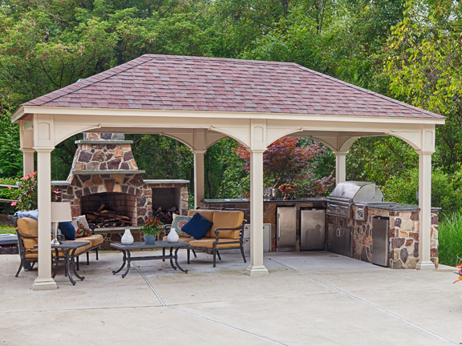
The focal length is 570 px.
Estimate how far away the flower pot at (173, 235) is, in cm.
952.3
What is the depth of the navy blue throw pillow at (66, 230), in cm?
963.3
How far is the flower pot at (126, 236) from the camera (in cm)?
931.2
